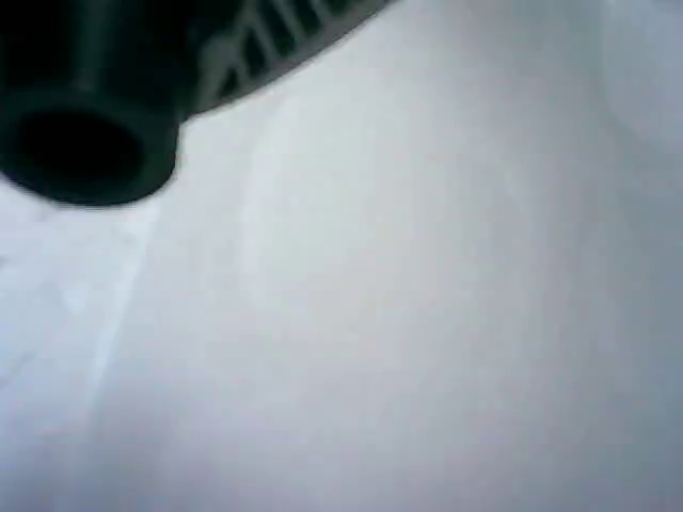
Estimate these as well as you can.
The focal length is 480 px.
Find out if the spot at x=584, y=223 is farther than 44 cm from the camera No.
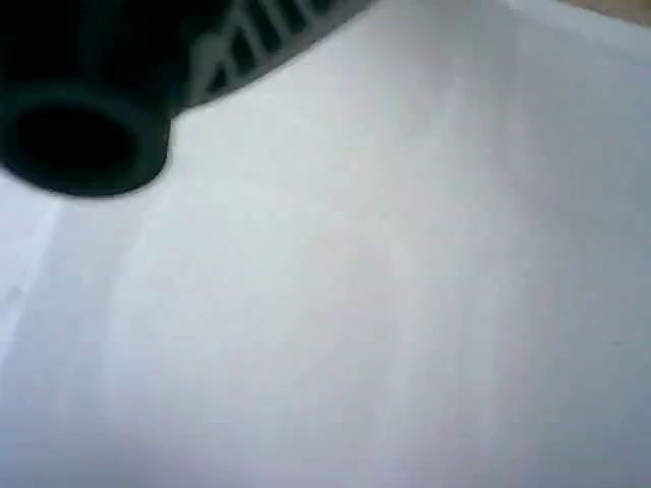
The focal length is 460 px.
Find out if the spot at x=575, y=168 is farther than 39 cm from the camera No.
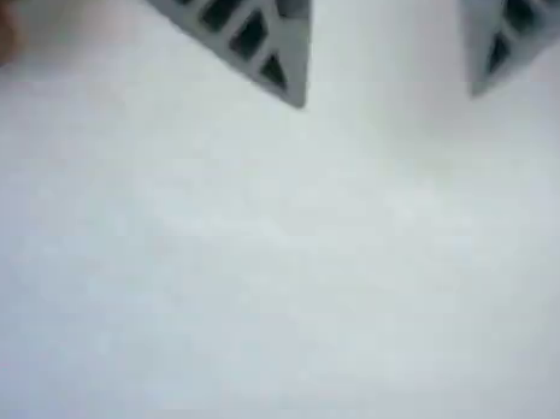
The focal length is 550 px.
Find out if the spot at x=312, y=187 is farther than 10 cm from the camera Yes.
